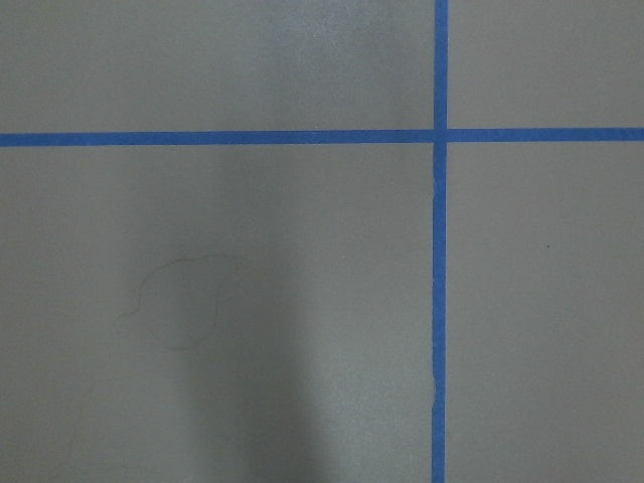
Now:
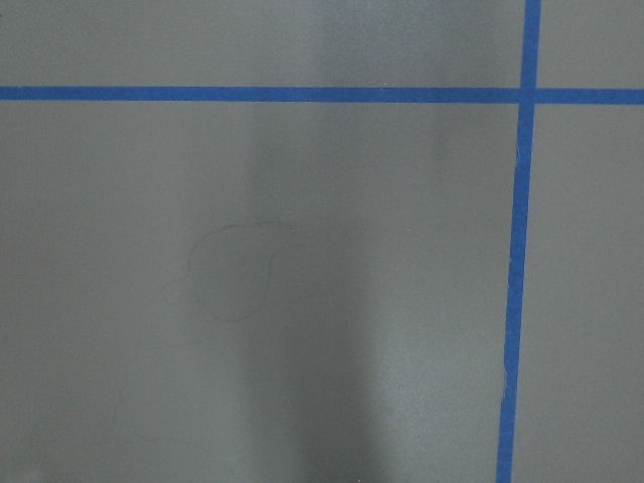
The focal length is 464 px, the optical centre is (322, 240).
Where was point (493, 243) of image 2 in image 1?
[417, 265]
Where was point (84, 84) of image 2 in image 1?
[31, 130]
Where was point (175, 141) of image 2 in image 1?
[123, 182]
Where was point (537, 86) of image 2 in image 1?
[448, 127]
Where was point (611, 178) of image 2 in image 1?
[514, 205]
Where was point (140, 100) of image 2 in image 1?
[87, 144]
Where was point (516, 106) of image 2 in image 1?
[431, 145]
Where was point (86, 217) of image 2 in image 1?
[37, 257]
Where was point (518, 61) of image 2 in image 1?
[431, 106]
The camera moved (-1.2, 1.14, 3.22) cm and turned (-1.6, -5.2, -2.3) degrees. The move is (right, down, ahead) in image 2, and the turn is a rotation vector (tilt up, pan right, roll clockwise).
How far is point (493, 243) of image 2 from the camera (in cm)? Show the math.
Match in image 1: (417, 265)
Lens distortion: small
Corrected for the turn = (417, 265) rotated by (1.6, 5.2, 2.3) degrees = (461, 257)
Parallax in x = 461 − 493 = -32 px
Pixels from centre = 461 − 322 = 139 px
Depth = (focal length × move right − pixels from centre × move ahead) / parallax = (464 × (-1.2) − 139 × 3.22) / (-32) = (-556.8 − 447.58) / (-32) = -1004.38 / (-32) = 31.4 cm
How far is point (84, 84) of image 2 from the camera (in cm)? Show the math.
Match in image 1: (31, 130)
Lens distortion: small
Corrected for the turn = (31, 130) rotated by (1.6, 5.2, 2.3) degrees = (89, 112)
Parallax in y = 112 − 84 = 28 px
Pixels from centre = 112 − 240 = -128 px
Depth = (focal length × move down − pixels from centre × move ahead) / parallax = (464 × 1.14 − (-128) × 3.22) / 28 = (528.96 − (-412.16)) / 28 = 941.12 / 28 = 33.6 cm
